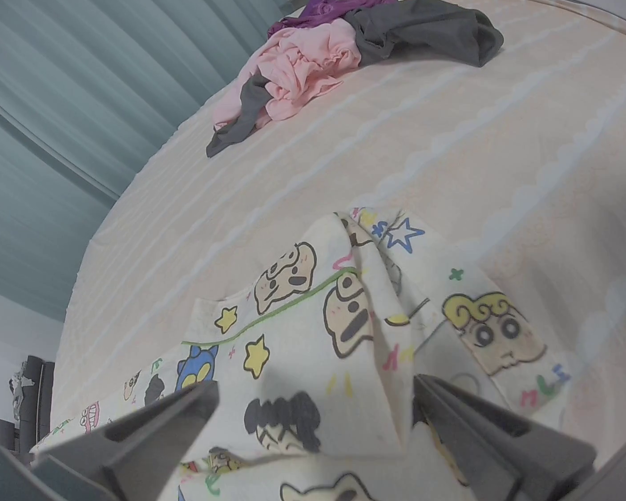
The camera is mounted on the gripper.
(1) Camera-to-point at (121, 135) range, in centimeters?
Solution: approx. 105.6 cm
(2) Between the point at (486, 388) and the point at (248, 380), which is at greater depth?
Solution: the point at (248, 380)
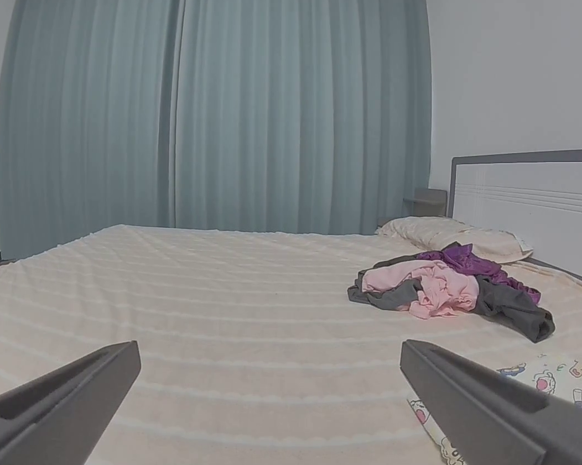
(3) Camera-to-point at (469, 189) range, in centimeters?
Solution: approx. 142.0 cm
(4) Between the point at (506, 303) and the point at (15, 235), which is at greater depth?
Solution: the point at (15, 235)
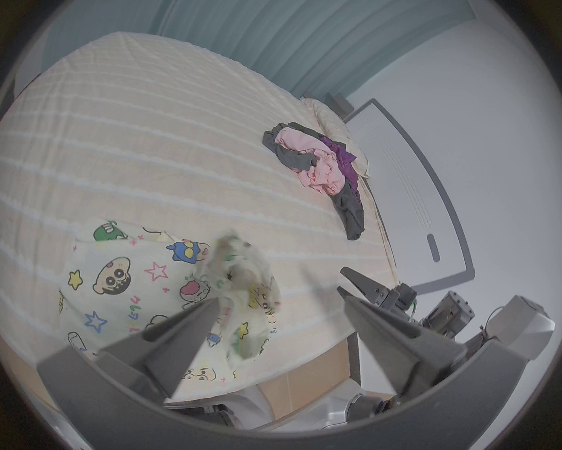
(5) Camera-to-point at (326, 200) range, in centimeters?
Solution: approx. 54.3 cm
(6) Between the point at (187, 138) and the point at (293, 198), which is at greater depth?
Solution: the point at (293, 198)
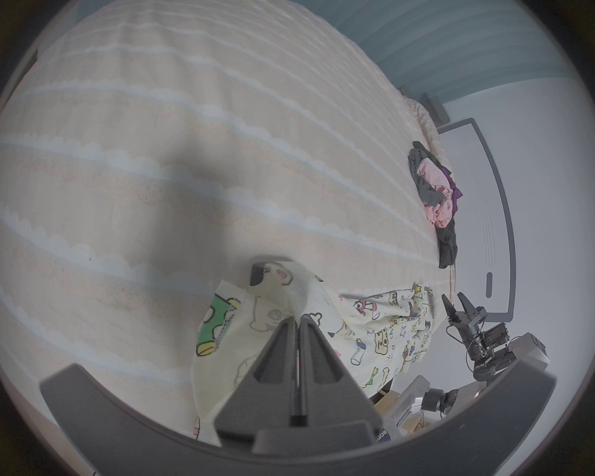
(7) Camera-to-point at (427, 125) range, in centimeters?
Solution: approx. 71.0 cm
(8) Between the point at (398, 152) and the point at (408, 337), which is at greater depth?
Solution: the point at (398, 152)
